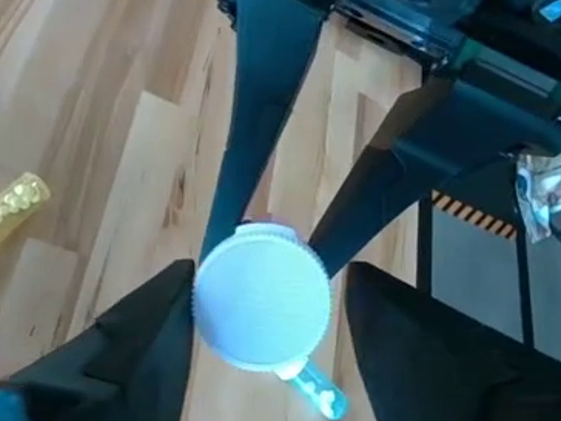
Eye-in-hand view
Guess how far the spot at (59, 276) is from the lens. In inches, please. About 12.6 in.
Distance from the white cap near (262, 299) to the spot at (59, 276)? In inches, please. Roughly 10.5 in in a straight line.
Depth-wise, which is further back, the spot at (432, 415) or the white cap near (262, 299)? The white cap near (262, 299) is the farther one.
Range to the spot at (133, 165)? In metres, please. Depth: 0.370 m.
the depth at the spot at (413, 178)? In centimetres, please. Around 15.2 cm.
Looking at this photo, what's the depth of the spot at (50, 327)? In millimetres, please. About 310 mm.
